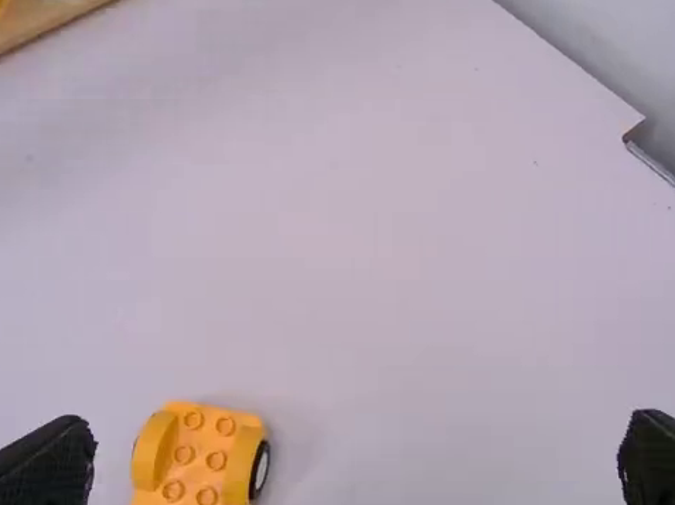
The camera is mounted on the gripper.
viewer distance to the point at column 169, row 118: 38.1 cm
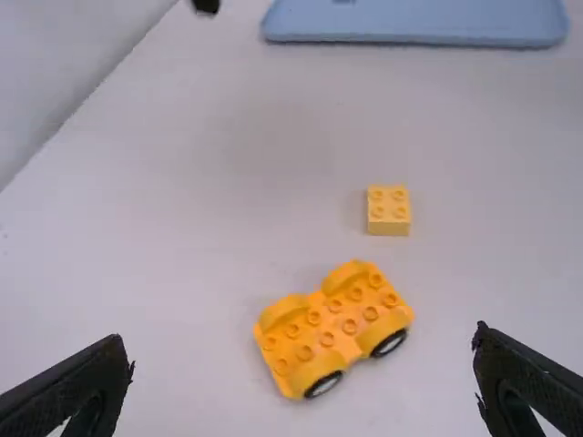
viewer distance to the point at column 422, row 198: 30.2 cm
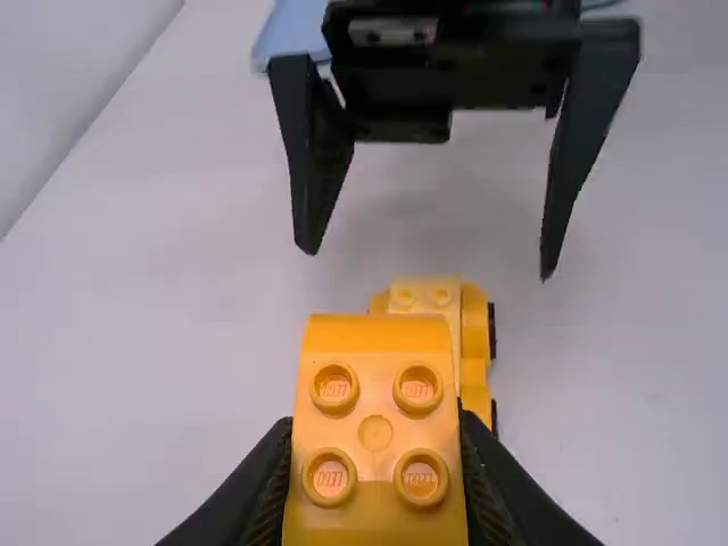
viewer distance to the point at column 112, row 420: 24.1 cm
